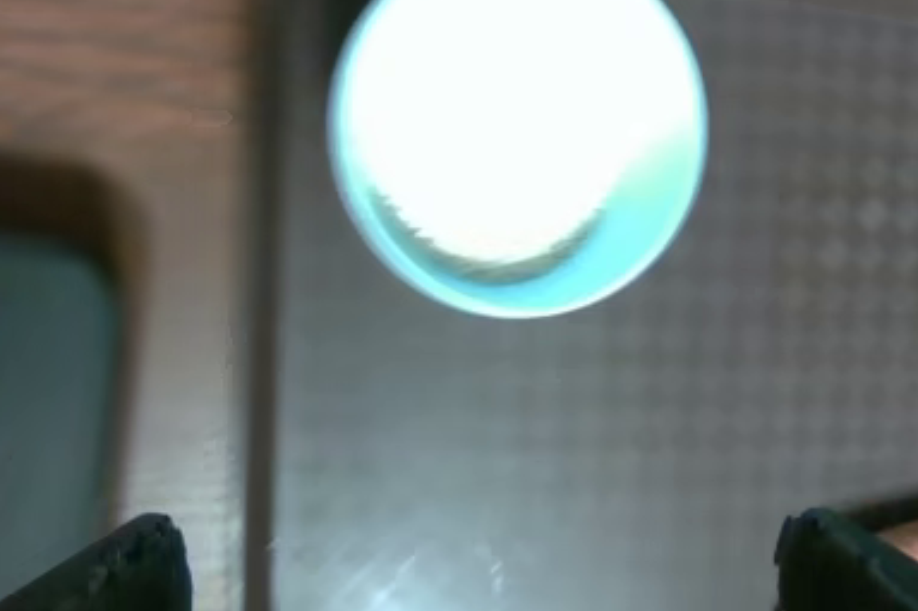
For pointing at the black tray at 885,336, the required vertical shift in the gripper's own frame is down.
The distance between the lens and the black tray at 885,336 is 34 cm.
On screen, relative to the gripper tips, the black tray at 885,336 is higher.
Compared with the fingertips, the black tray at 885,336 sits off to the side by 18 cm to the right.
